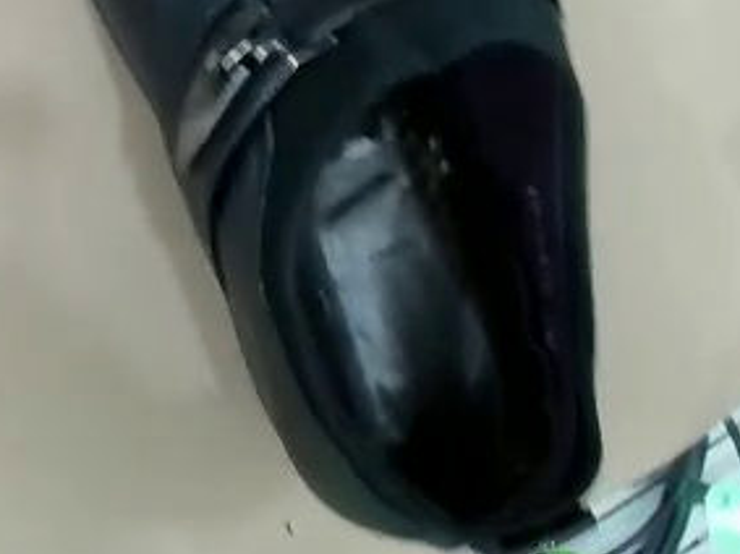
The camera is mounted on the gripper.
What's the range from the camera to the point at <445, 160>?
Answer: 194 millimetres
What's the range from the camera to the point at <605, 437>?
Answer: 317 millimetres
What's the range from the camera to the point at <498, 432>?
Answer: 208 millimetres
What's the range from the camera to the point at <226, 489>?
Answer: 267 millimetres
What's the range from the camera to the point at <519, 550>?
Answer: 199 millimetres
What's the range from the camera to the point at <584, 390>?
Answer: 203 millimetres
